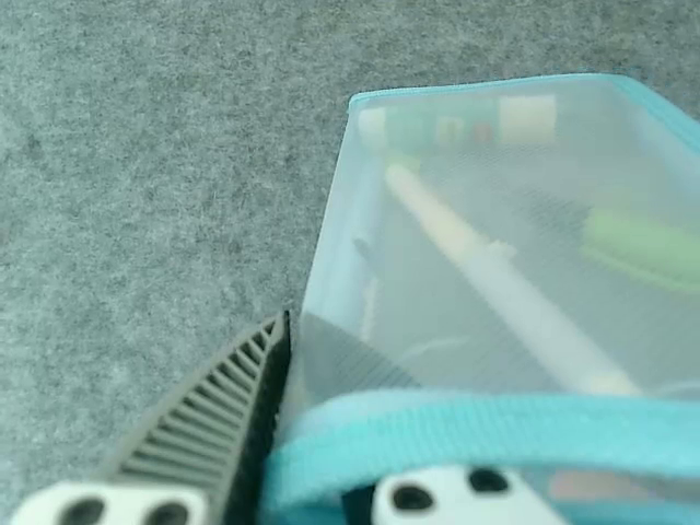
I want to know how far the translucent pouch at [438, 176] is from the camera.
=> 9.2 inches.
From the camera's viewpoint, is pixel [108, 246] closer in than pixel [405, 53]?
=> Yes.
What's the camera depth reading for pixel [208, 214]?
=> 9.4 inches.
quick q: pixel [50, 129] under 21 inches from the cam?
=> Yes.
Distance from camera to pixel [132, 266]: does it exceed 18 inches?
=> No.
